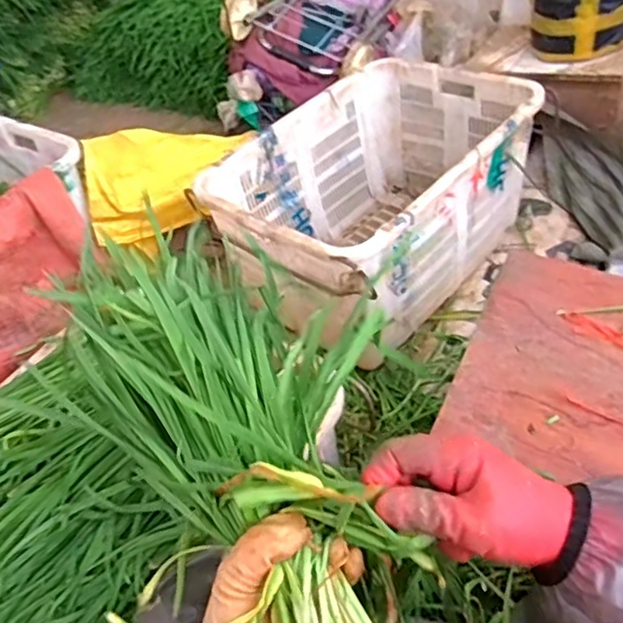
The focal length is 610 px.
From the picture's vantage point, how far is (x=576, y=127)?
5.172ft

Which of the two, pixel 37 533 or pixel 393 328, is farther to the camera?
pixel 393 328

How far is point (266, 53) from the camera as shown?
1863 millimetres

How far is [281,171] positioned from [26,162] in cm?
68.3

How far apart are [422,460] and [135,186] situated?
138.0 cm

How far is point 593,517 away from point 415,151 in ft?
4.988

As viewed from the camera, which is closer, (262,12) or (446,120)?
(446,120)

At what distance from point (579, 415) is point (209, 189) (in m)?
0.867

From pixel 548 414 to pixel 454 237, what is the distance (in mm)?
604

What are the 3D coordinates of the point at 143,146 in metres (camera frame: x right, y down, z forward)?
(-0.453, -0.445, 1.642)

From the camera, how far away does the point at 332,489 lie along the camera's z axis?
0.348m

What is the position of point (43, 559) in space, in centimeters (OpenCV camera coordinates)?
(-27.7, 25.7, 63.1)

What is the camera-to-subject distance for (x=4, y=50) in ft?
7.240

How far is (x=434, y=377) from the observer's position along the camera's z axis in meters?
1.245

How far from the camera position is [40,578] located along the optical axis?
622 millimetres

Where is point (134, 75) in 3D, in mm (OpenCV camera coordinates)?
(-648, -865, 2237)

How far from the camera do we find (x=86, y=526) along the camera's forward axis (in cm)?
65.3

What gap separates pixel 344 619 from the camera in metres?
0.354

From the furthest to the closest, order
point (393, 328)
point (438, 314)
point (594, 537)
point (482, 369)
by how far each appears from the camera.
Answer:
point (438, 314), point (393, 328), point (482, 369), point (594, 537)

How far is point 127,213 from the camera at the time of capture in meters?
1.489

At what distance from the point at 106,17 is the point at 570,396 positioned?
227.8cm

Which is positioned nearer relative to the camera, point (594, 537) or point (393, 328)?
point (594, 537)

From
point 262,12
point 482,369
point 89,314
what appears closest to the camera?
point 89,314
